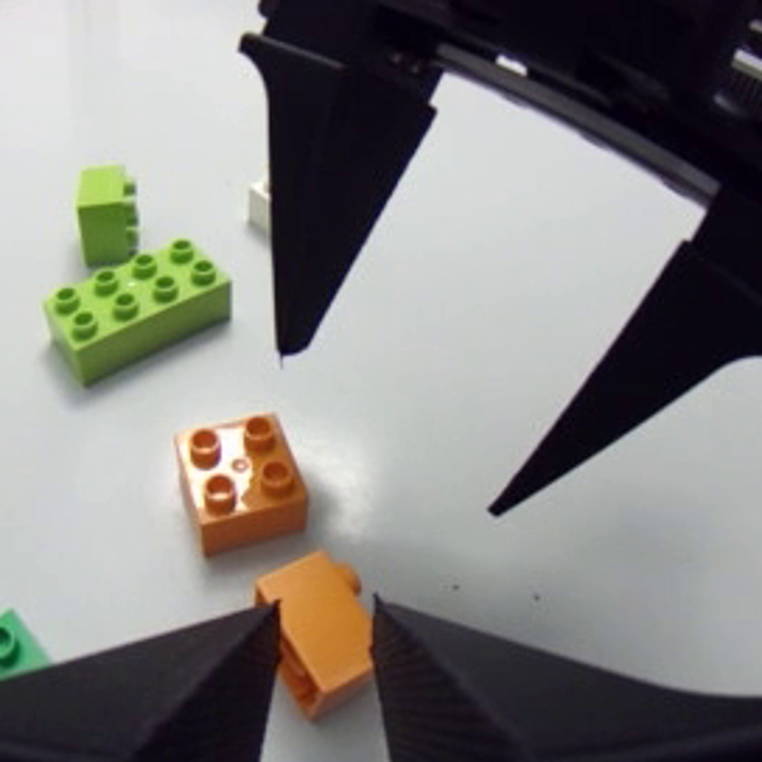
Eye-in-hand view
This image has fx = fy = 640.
Question: After mirroring the image left-to-right, which would appear higher, the orange brick at x=242, y=472 or the green brick at x=141, y=303?
Answer: the green brick

Question: Reading the picture as a north-up map, is the green brick at x=141, y=303 further north than the orange brick at x=242, y=472?
Answer: yes

